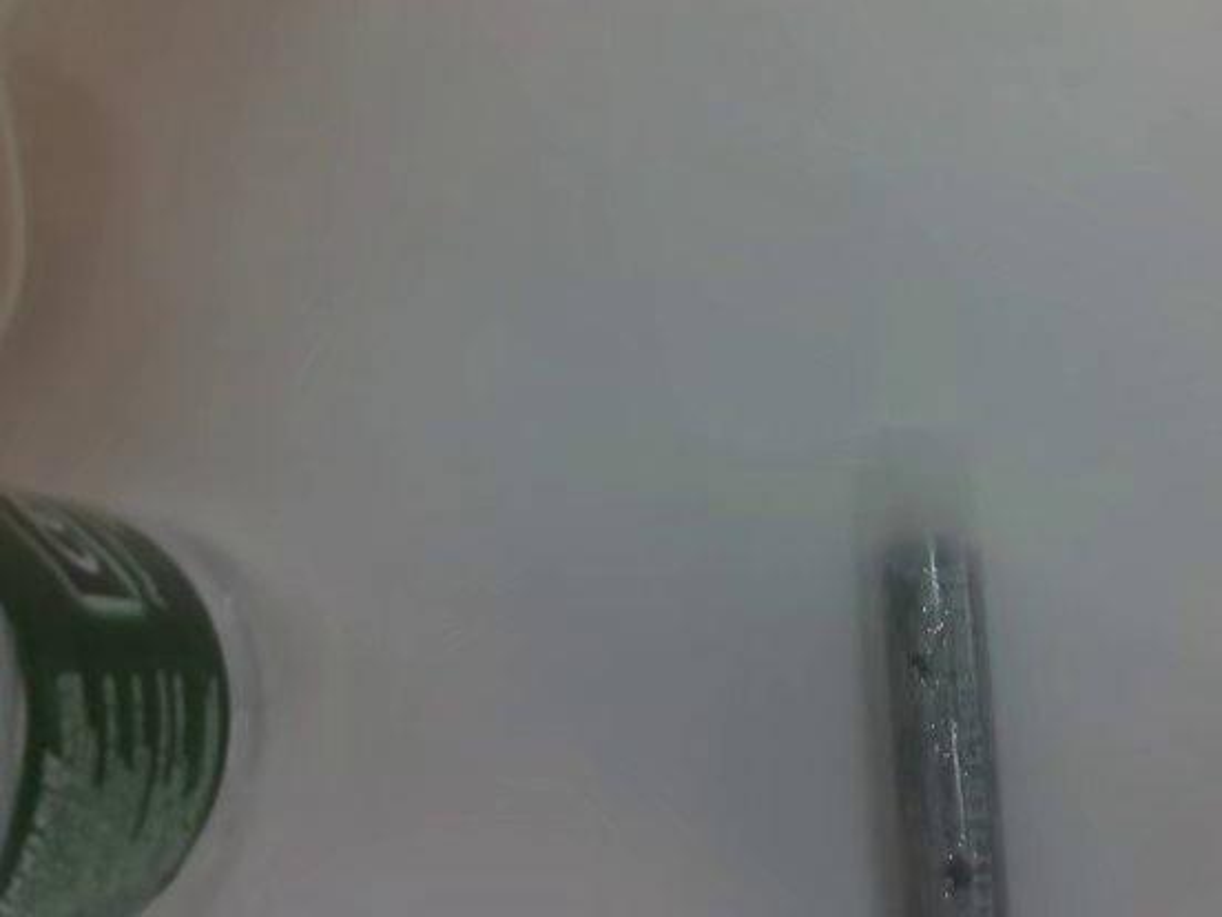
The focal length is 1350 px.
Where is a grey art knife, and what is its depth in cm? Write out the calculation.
Location: (941, 720)
Edge pixels: (892, 732), (993, 724)
Apparent size = √((993 − 892)² + (732 − 724)²) = 101 px
Physical size ≈ 1.5 cm
Distance from the camera = focal length × physical size ÷ apparent size = 1350 × 1.5 ÷ 101 = 20.0 cm
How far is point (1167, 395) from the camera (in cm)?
21.1
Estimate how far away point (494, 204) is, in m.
0.219
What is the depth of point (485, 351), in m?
0.214
